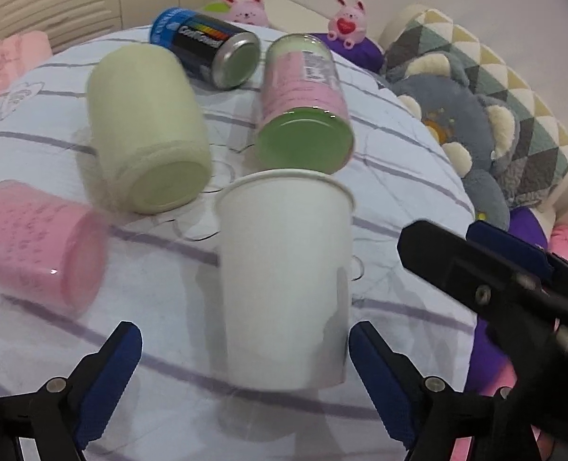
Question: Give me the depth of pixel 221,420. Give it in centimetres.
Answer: 12.0 cm

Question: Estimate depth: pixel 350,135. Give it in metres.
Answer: 0.176 m

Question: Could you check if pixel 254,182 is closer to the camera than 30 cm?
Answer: yes

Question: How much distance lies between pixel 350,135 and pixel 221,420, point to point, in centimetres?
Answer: 18.0 cm

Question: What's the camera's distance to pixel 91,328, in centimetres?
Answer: 12.6 cm

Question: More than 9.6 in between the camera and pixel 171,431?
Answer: no

